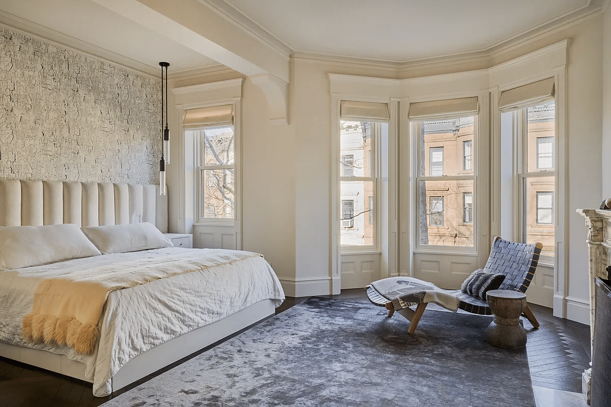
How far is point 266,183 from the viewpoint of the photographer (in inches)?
205

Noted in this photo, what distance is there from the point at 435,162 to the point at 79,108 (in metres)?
4.27

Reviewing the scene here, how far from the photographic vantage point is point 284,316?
4.22 meters

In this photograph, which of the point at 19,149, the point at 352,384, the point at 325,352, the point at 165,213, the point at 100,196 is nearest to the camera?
the point at 352,384

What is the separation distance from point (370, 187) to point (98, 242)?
3.29m

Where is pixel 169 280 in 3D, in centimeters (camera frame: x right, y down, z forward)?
(-101, 57, 308)

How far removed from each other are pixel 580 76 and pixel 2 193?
554 centimetres

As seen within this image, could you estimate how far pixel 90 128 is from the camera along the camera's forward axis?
4.68 metres

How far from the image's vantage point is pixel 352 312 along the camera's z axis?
4.34 m

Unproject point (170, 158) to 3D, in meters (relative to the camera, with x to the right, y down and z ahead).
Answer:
(-1.88, -0.63, 5.80)

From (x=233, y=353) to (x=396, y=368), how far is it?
123cm

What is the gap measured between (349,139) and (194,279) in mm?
3031

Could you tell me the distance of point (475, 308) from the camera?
3.51m

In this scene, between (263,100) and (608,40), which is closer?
(608,40)

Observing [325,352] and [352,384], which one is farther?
[325,352]

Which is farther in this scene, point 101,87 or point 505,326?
point 101,87

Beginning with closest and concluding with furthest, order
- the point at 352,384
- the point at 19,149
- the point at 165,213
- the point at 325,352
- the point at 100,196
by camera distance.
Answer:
the point at 352,384, the point at 325,352, the point at 19,149, the point at 100,196, the point at 165,213

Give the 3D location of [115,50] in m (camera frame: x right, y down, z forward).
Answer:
(-2.19, -1.77, 4.80)

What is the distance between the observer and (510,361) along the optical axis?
3.03 meters

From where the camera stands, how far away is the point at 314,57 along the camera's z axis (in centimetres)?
507

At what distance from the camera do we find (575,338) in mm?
3523

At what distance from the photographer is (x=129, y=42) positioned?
457 centimetres

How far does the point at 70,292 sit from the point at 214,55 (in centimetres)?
246
